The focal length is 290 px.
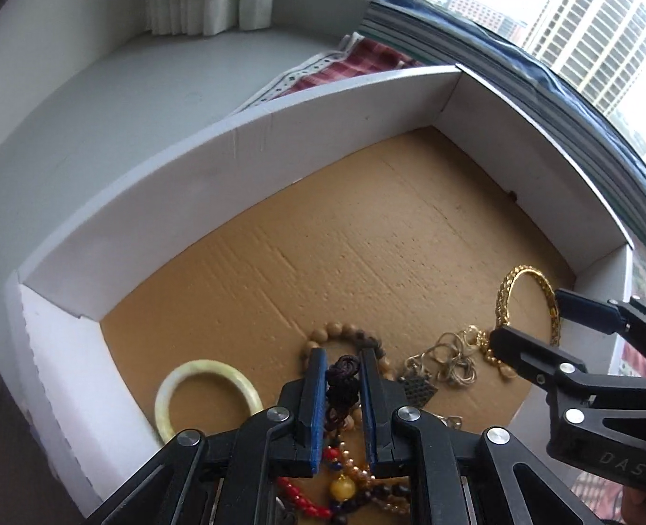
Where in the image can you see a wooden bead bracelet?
(342, 332)

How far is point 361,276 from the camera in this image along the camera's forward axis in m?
0.228

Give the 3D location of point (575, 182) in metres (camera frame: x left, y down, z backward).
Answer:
(-0.279, -0.098, -0.226)

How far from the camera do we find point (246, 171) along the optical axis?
20.1 cm

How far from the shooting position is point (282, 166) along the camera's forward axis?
0.227 metres

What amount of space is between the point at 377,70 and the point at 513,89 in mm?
251

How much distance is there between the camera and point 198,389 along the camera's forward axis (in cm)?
17.2

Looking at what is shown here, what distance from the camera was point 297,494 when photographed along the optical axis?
146mm

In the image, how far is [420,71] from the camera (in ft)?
0.759

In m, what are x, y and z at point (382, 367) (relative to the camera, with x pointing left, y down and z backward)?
(-0.041, 0.073, -0.191)

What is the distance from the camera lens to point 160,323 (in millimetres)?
188

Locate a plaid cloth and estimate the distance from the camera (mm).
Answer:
[357, 70], 399 mm

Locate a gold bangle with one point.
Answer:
(507, 286)

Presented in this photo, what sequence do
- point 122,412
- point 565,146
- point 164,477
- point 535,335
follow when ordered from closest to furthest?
point 164,477
point 122,412
point 535,335
point 565,146

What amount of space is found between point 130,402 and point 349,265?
0.652 ft

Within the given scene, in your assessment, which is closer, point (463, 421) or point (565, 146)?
point (463, 421)

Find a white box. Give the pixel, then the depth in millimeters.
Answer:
(247, 136), 171 millimeters

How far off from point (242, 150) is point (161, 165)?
5.9cm

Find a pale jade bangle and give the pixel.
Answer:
(207, 395)

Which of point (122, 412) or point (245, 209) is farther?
point (245, 209)

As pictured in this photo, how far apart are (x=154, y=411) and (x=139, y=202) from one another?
0.139 meters

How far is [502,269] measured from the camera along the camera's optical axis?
0.254 m
